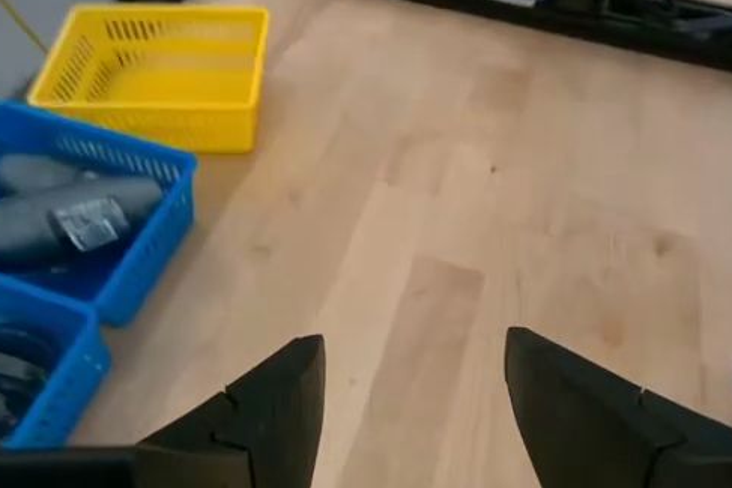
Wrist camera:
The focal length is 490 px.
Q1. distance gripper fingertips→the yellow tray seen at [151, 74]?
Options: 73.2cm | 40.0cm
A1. 40.0cm

